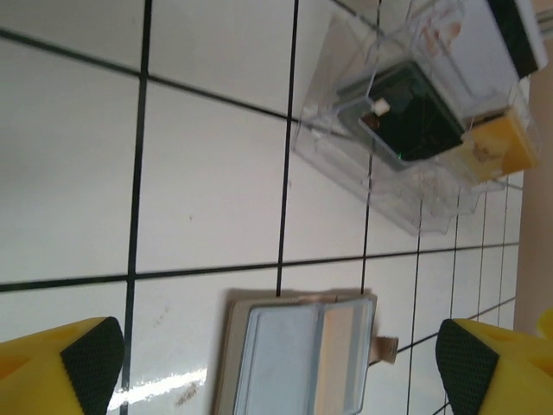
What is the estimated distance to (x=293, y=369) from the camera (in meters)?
0.233

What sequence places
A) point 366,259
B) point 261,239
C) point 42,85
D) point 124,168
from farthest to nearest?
point 366,259 → point 261,239 → point 124,168 → point 42,85

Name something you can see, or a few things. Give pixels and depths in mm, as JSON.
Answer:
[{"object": "dark card", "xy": [406, 121], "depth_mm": 229}, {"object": "tan credit card", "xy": [344, 345], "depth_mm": 269}, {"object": "yellow card", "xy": [497, 143], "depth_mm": 267}]

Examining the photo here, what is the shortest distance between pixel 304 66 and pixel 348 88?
1.74 inches

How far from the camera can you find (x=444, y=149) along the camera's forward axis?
254 millimetres

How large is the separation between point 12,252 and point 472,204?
0.495 metres

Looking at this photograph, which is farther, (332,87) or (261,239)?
(332,87)

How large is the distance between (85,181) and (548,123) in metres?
0.801

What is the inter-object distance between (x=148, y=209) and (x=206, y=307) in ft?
0.218

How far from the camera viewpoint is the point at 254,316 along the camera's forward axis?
8.34 inches

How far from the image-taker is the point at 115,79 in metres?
0.160

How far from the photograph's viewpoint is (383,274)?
1.055 feet

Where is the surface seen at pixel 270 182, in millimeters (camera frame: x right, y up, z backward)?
(-3, 18, -226)

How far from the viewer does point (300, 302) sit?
24.4 centimetres

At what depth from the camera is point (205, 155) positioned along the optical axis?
0.193 metres

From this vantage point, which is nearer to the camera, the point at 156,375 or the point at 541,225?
the point at 156,375

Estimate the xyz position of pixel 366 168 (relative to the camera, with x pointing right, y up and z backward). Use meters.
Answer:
(0.079, 0.035, -0.293)

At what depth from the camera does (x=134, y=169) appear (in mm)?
168
